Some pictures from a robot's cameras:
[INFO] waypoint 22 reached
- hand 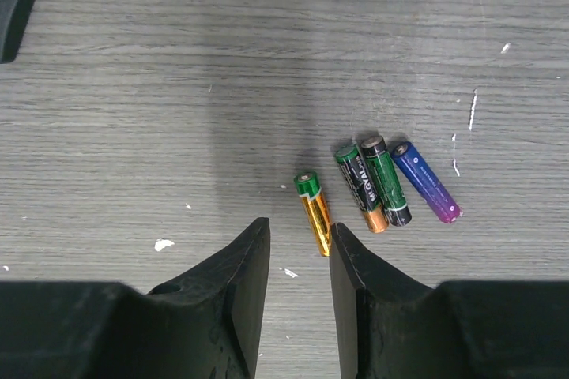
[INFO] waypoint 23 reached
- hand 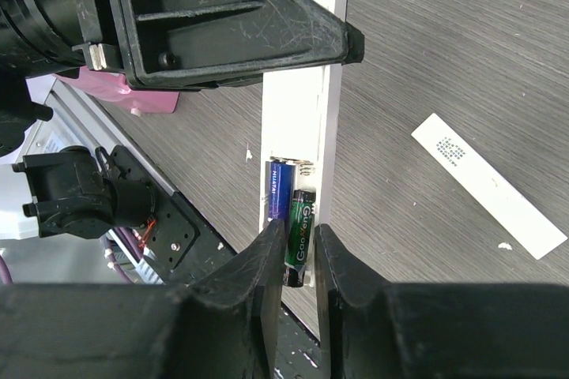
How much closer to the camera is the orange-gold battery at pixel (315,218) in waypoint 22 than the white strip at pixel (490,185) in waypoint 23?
14.1 cm.
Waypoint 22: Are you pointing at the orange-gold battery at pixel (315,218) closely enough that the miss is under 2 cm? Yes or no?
Yes.
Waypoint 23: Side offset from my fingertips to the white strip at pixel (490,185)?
Right: 16.4 cm.
